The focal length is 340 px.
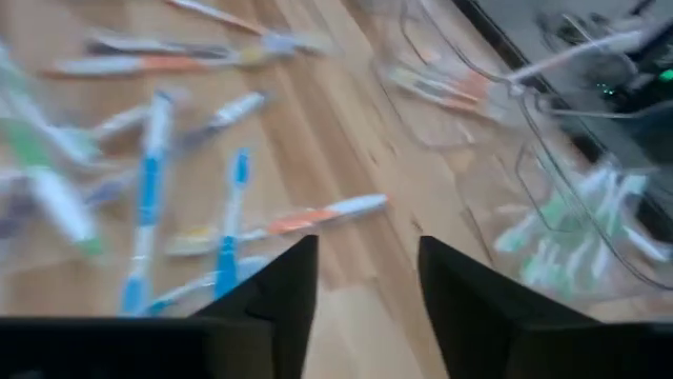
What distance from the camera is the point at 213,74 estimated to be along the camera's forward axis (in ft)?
1.069

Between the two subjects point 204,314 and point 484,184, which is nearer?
point 204,314

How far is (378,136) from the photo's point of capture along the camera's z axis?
349mm

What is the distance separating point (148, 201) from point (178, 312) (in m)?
0.076

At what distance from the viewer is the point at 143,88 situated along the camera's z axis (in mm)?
292

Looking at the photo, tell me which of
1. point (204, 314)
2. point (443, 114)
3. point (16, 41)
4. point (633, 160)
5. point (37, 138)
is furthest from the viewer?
point (633, 160)

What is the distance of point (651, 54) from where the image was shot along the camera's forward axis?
241.2 cm

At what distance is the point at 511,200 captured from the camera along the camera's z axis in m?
0.357

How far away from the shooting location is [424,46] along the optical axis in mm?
470

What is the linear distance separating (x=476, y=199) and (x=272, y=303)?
0.319 metres

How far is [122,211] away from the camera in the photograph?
0.233 meters

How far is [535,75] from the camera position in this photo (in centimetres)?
48.9

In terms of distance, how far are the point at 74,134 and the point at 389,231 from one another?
0.787 feet

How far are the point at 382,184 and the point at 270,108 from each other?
0.127 metres

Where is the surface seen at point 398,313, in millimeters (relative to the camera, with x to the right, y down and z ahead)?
(46, 92, 255)

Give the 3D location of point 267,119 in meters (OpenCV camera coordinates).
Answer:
(-0.064, -0.066, 0.317)

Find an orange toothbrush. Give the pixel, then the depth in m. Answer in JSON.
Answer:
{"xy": [314, 219], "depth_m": 0.276}

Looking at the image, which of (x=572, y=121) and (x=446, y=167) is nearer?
(x=446, y=167)
